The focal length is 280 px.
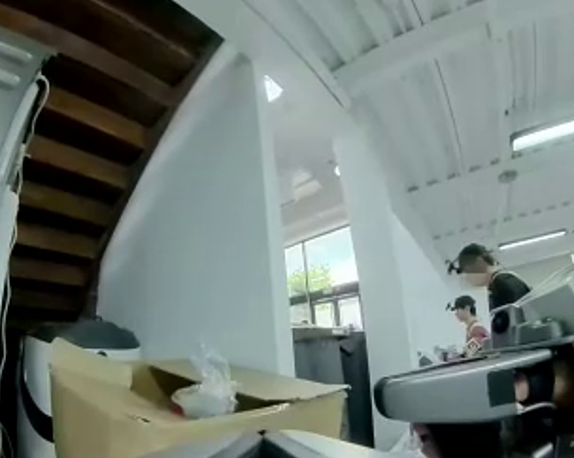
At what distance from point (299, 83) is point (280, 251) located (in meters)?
1.105

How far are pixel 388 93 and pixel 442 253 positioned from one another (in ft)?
13.915

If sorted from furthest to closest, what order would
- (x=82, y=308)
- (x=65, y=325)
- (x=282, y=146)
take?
1. (x=282, y=146)
2. (x=82, y=308)
3. (x=65, y=325)

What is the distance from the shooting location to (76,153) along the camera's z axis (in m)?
1.371

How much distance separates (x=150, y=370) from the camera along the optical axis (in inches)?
29.91

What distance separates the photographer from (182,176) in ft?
5.129

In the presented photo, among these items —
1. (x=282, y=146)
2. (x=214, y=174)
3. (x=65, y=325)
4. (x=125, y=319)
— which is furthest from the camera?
(x=282, y=146)

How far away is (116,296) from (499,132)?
3.564m

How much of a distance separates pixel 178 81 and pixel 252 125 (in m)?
0.633

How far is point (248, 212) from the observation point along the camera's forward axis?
1137mm

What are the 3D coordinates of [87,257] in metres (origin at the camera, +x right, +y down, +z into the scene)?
(-1.339, 0.139, 1.657)

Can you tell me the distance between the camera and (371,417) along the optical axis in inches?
55.35

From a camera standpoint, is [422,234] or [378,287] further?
[422,234]

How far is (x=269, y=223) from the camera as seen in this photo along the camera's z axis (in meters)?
1.067

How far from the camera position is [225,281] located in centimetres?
109.7

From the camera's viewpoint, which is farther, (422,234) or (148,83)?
(422,234)

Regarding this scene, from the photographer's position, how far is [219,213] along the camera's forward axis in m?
1.246

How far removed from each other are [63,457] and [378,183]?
1.987 metres

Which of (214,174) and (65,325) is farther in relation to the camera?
(214,174)

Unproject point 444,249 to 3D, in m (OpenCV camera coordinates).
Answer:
(3.011, 0.299, 5.204)

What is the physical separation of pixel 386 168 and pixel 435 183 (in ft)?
3.100

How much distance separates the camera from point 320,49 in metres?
1.758

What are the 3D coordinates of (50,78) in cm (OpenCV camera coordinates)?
(-112.4, -82.4, 111.6)
